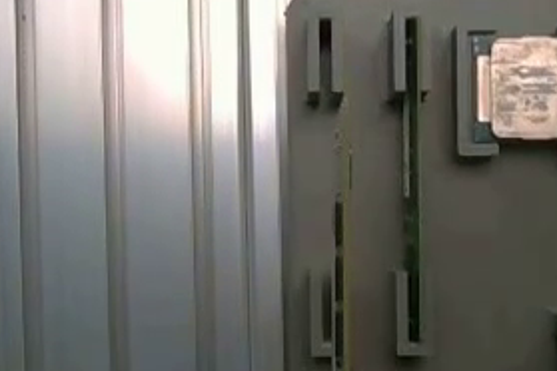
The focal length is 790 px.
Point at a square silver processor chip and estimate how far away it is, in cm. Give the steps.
Location: (536, 78)
Edge pixels: (536, 38), (536, 138)
Size in pixels = 138 − 38 = 100 px
Actual size ≈ 4.2 cm
Depth = focal length × actual size ÷ size in pixels = 790 × 4.2 ÷ 100 = 33.2 cm
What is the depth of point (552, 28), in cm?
34.7
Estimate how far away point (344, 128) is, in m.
0.346
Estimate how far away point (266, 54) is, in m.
0.357
